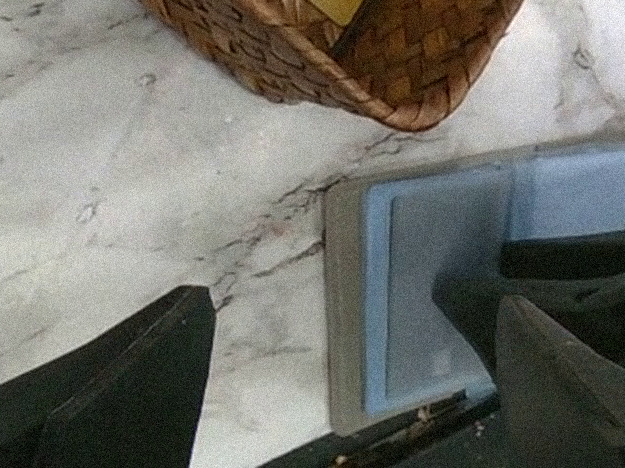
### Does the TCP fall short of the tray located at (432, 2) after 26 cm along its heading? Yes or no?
no

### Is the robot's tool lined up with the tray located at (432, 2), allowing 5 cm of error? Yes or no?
yes

